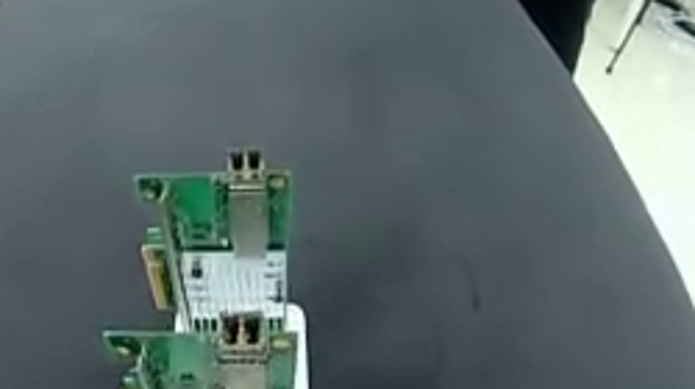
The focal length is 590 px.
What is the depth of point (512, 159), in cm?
45.2
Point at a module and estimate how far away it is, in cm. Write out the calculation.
Pixel: (221, 243)
Edges: (142, 246), (291, 235)
Apparent size = sqrt((291 - 142)^2 + (246 - 235)^2) = 149 px
True size: about 6.8 cm
Distance = focal length * true size / apparent size = 590 * 6.8 / 149 = 26.9 cm
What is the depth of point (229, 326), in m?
0.185
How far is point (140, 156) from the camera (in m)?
0.468
